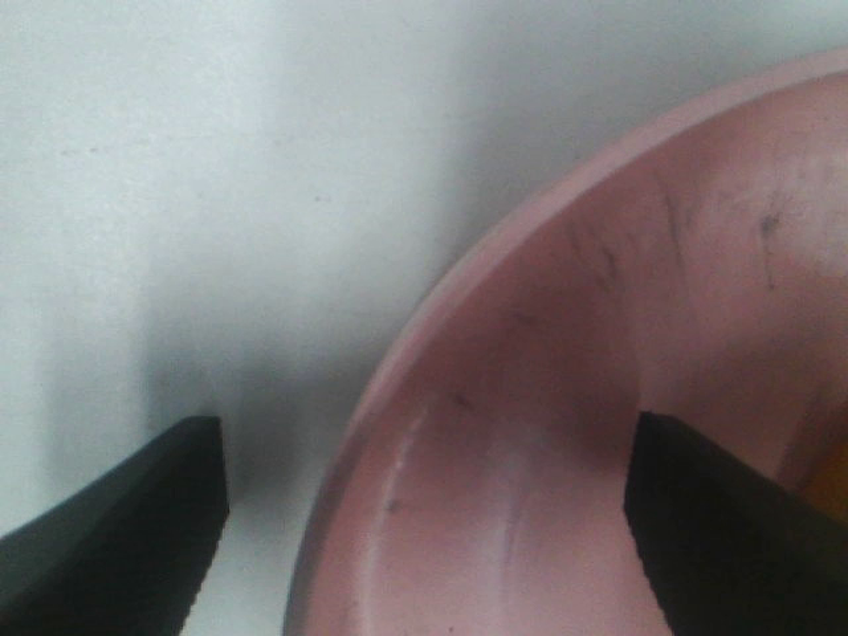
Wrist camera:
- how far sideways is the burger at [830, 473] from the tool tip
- 7.7 cm right
